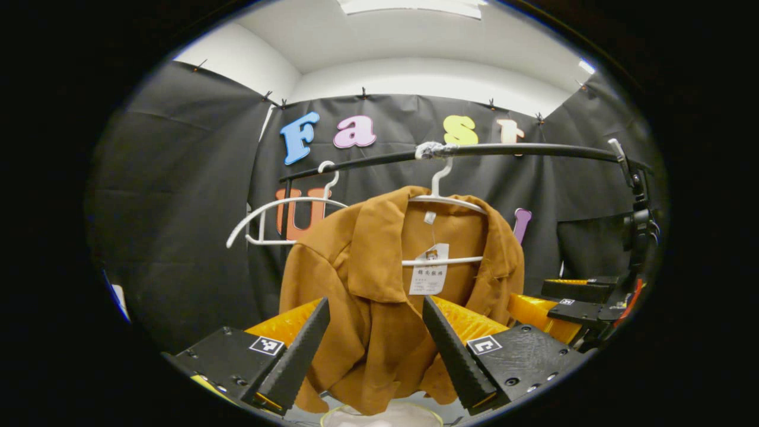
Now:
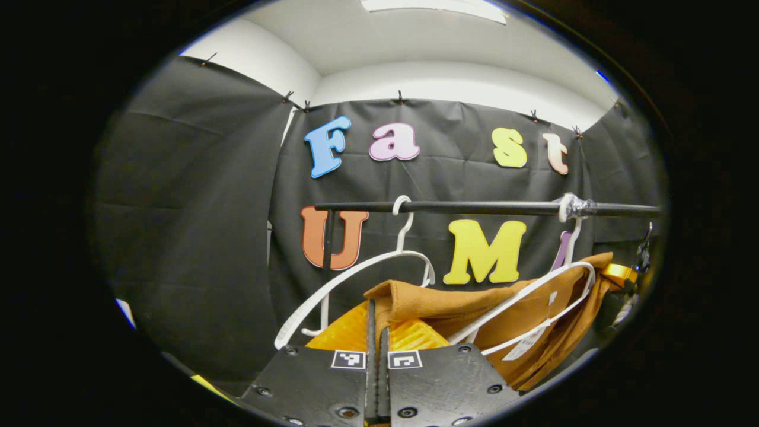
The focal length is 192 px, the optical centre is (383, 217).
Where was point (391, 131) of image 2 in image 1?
[353, 123]
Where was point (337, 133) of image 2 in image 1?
[307, 126]
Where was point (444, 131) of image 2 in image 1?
[400, 121]
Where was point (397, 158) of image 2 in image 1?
[356, 145]
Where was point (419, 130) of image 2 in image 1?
[377, 121]
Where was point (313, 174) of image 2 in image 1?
[286, 162]
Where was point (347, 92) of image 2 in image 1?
[322, 89]
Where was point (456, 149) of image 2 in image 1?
[409, 135]
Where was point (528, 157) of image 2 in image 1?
[479, 140]
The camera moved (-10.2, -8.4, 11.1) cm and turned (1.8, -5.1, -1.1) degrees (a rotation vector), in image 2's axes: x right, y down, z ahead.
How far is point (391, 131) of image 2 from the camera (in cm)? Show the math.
Same point in image 1: (353, 123)
Lens distortion: too large to triangulate
Depth ≈ 78.1 cm
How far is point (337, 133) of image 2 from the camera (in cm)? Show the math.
Same point in image 1: (307, 126)
Lens distortion: too large to triangulate
Depth ≈ 79.9 cm
